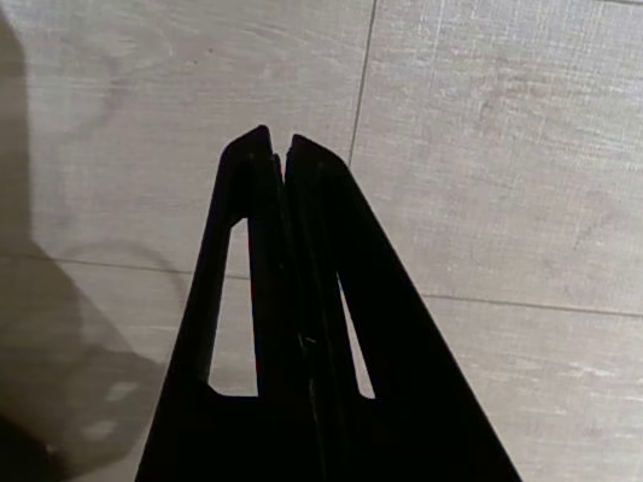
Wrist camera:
Tell me how far into the scene the spot at pixel (501, 174) sits, measured from the camera. Give it in centimeters. Tell me briefly.
Maybe 49.6 centimetres.
Checking: how far is the spot at pixel (114, 215) from the spot at pixel (601, 83), in centimeters? Tell me briefly.
30.7 centimetres
Guess how far the spot at pixel (296, 110) is from the lens. Give it in centimeters. Tell me briefly.
46.8 centimetres from the camera.
How far from the camera would you say the spot at pixel (595, 305) is, in centimeters? Tell me briefly.
That's 53.8 centimetres.
Is the spot at pixel (114, 215) less than 38 centimetres from the camera? (yes/no)
no
Please report the distance between the lens and the spot at pixel (456, 116). Give it in centimeters. Tell me briefly.
Somewhere near 47.9 centimetres.
How far does the spot at pixel (601, 83) lie from the point of view of this shot, in centimeters? Tell me briefly.
Approximately 48.3 centimetres.
Estimate how far from the lens the spot at pixel (298, 113) is. Give it in centimeters. Tell me briefly.
Around 46.9 centimetres.
